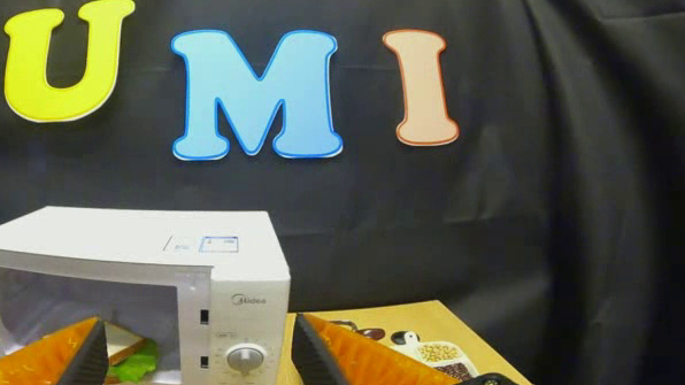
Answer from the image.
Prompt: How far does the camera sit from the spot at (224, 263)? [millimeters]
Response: I'd estimate 348mm.

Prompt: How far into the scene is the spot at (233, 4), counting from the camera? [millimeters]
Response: Approximately 662mm.

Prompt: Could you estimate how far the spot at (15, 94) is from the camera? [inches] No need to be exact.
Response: That's 20in.

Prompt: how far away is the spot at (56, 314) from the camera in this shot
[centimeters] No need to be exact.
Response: Close to 39cm.

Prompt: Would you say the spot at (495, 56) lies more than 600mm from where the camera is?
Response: Yes

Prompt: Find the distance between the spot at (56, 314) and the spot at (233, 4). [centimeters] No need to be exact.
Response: Around 75cm.

